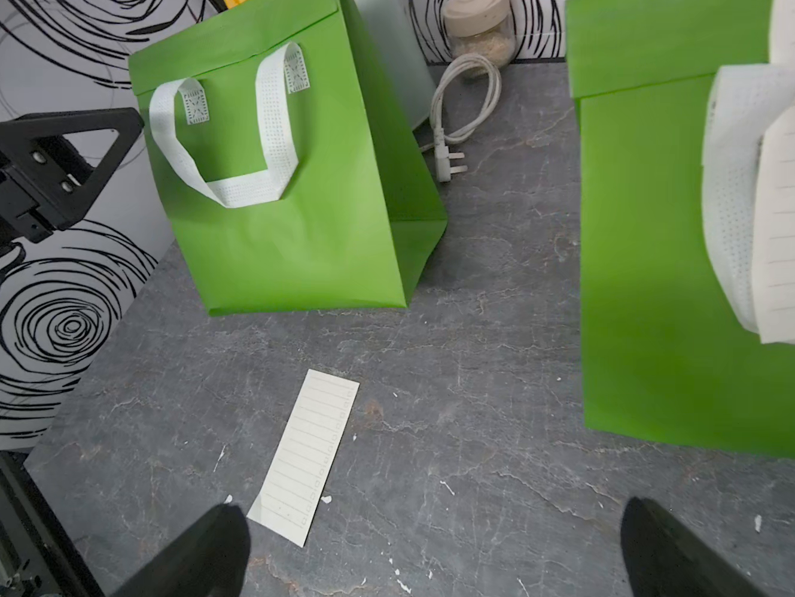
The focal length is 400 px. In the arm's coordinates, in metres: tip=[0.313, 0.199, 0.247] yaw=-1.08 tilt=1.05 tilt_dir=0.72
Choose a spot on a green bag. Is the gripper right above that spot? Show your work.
Green bag: at (335, 247)
Where the gripper would land: (559, 540)
Error right in the image ≈ -0.121 m
Error up in the image ≈ 0.177 m
Image right, in the arm's axes = (cos(yaw), sin(yaw)) = (cos(-1.08), sin(-1.08)) = (0.471, -0.882)
Image up, in the arm's axes = (-sin(yaw), cos(yaw)) = (0.882, 0.471)
Move = error right × image right + error up × image up = -0.121 × (0.471, -0.882) + 0.177 × (0.882, 0.471) = (0.099, 0.190) m
Goal = tip + move = (0.313, 0.199) + (0.099, 0.190) = (0.412, 0.389) m
Length of the move = √(0.099² + 0.190²) = 0.214 m
Lined up (within 0.02 m)? 0.214 ≥ 0.02, so no
